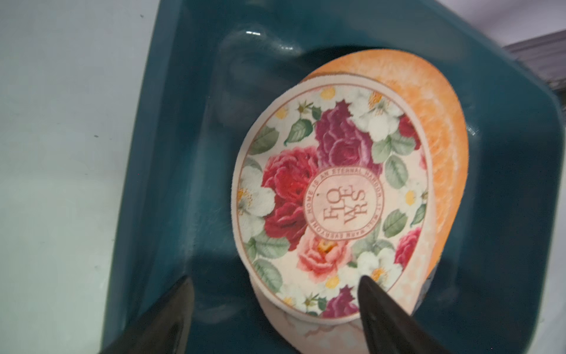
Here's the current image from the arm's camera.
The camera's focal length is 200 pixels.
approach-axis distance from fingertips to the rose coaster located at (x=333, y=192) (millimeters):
68
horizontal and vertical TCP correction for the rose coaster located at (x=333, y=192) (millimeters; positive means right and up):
(41, 7)
